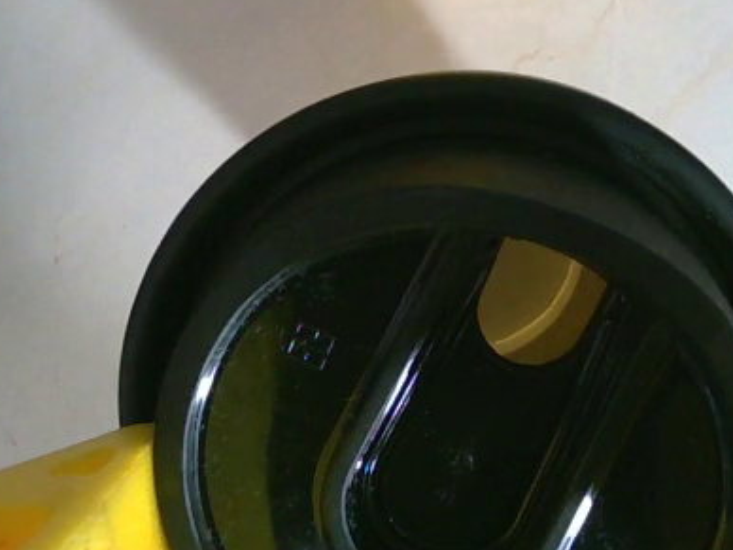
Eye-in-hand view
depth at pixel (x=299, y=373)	0.09 m.
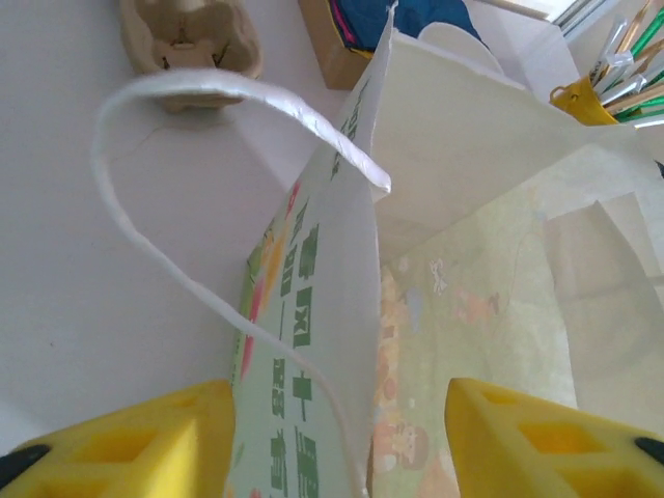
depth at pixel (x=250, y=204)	0.38 m.
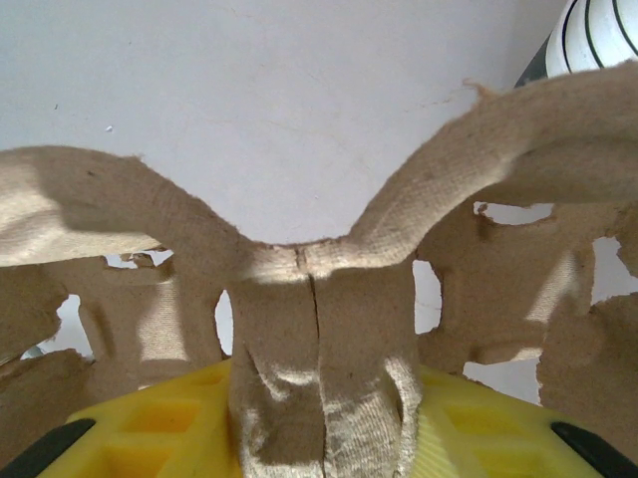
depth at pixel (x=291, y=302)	0.07 m.
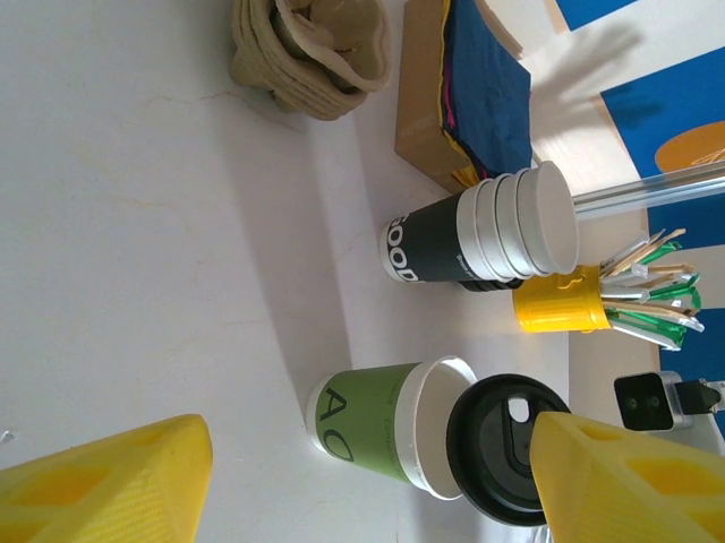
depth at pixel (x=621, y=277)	0.53 m.
